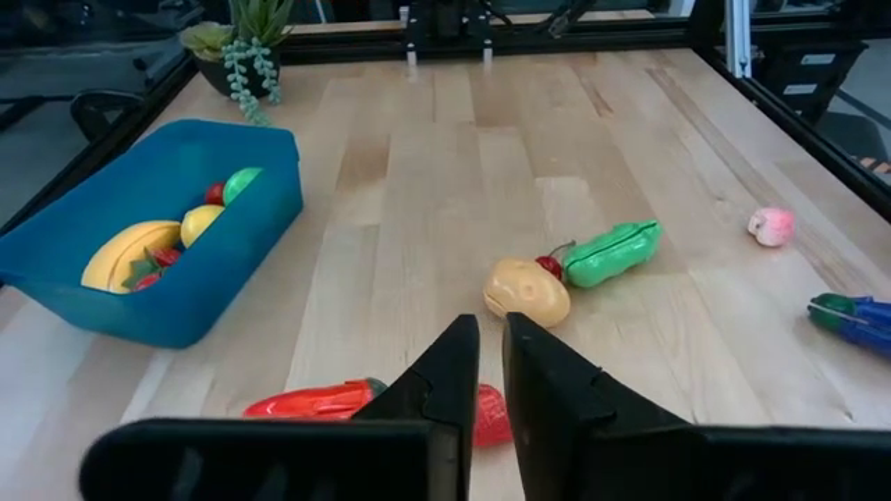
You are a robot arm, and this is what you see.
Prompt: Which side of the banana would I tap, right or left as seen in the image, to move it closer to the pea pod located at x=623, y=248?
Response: Left

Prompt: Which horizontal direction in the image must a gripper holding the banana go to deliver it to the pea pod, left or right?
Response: Right

